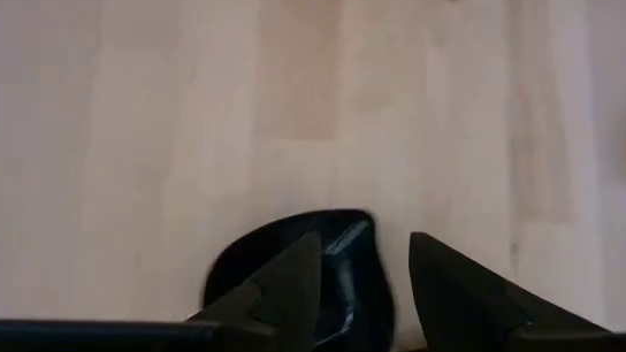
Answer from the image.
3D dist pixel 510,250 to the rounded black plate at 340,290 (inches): 3.8
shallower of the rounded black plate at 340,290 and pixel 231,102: rounded black plate at 340,290
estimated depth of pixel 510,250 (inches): 7.7
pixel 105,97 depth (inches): 8.4
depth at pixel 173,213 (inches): 8.0
